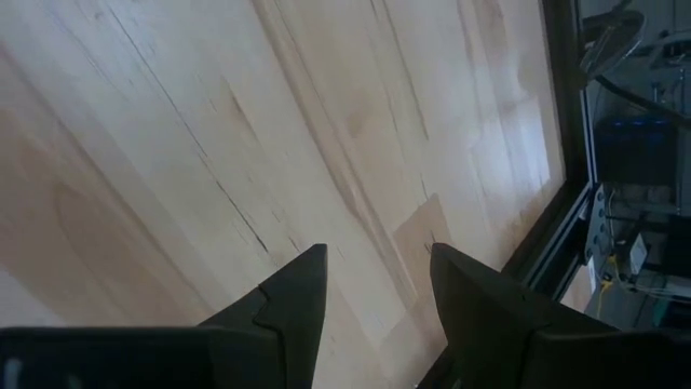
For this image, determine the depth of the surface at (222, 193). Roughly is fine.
I'd say 14 cm.
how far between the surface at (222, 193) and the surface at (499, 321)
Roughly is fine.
That's roughly 11 cm.
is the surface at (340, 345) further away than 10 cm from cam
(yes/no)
Yes
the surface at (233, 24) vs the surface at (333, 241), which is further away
My answer is the surface at (333, 241).
